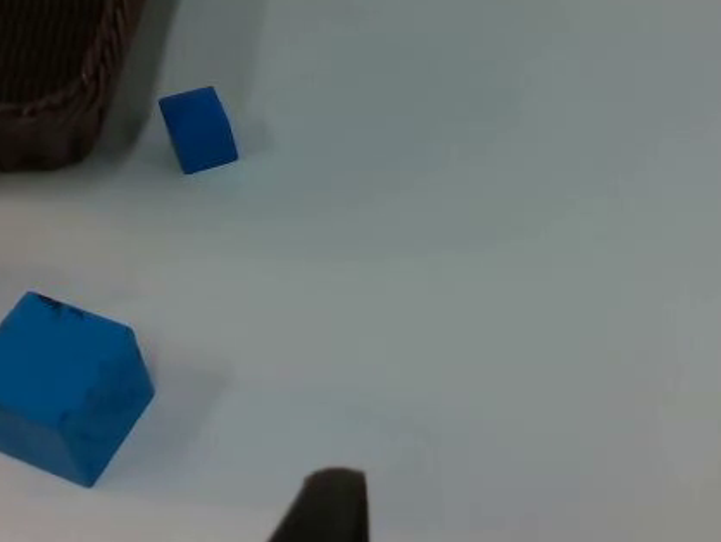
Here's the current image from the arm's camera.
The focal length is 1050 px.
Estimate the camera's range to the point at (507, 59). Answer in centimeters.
58.3 centimeters
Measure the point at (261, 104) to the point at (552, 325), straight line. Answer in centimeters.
20.6 centimeters
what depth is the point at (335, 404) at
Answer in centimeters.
44.7 centimeters
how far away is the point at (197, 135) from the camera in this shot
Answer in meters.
0.523 meters
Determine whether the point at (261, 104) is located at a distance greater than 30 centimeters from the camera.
yes
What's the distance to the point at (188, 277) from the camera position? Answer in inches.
19.5 inches
